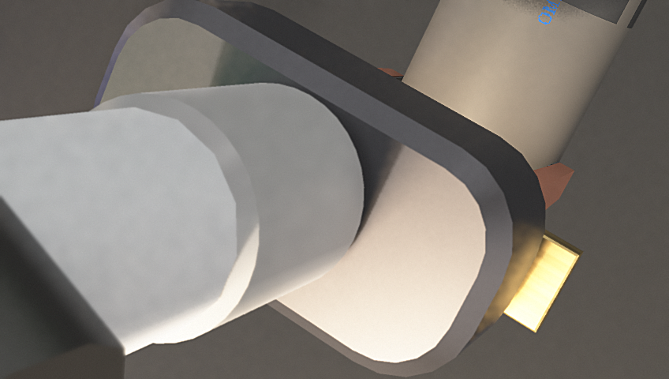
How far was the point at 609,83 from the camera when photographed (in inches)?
26.38

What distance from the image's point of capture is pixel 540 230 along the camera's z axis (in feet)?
0.805

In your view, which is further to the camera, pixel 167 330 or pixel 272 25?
pixel 272 25

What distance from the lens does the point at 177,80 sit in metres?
0.247

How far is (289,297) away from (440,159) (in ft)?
0.156

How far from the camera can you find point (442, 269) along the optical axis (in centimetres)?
22.6

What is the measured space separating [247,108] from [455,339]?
0.224 ft

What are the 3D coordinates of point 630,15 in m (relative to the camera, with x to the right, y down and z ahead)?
(0.093, -0.055, 0.341)

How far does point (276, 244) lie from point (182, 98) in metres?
0.031

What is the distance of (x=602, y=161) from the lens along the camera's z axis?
0.652 metres

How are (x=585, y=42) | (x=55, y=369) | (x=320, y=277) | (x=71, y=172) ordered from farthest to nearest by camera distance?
(x=585, y=42), (x=320, y=277), (x=71, y=172), (x=55, y=369)

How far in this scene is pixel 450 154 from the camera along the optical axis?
225 millimetres

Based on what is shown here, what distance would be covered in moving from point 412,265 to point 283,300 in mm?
33

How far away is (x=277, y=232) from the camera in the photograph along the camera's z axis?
19.3 centimetres

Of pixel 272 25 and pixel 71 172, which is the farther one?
pixel 272 25

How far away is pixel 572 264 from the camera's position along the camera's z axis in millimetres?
253

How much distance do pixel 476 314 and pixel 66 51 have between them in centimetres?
49.3

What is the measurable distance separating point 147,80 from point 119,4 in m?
0.447

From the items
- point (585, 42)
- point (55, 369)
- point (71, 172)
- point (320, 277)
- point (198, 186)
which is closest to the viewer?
point (55, 369)

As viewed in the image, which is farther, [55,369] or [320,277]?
[320,277]

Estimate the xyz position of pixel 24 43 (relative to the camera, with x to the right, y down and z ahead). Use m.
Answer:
(-0.192, -0.090, 0.668)

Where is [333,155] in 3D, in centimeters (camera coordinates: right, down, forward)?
(0.0, -0.7, 21.7)

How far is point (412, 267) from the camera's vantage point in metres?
0.229
